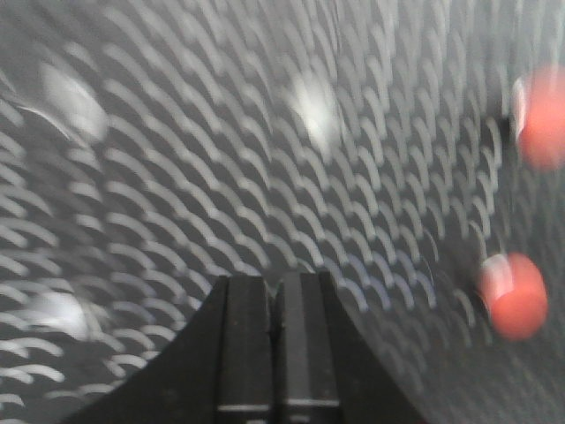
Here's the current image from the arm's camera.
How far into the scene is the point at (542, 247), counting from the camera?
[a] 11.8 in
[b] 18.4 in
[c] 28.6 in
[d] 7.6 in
a
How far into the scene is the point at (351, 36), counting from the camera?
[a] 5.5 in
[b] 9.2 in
b
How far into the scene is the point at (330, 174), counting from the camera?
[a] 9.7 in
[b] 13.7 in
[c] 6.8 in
a
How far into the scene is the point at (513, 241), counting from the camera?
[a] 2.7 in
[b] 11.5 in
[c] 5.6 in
b
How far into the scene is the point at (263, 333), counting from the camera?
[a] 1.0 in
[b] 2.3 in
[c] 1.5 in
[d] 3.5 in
d
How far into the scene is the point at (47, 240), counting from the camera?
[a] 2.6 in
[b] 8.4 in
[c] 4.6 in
b
